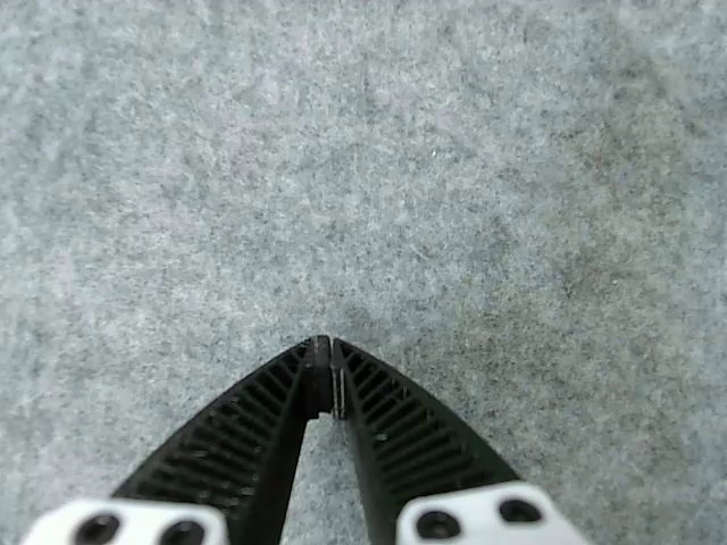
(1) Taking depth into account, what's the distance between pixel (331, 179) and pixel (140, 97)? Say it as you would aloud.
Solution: Three inches.
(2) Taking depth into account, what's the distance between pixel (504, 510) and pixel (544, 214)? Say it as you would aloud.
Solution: Four inches.
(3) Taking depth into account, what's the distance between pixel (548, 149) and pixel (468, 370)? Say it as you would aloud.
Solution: Three inches.
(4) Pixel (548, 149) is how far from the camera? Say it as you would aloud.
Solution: Seven inches.
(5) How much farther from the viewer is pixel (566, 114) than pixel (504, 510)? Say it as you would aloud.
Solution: Four inches.
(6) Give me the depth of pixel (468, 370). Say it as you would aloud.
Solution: Six inches.
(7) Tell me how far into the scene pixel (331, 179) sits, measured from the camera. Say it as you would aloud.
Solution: Seven inches.
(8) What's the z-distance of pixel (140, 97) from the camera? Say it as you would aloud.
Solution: Seven inches.
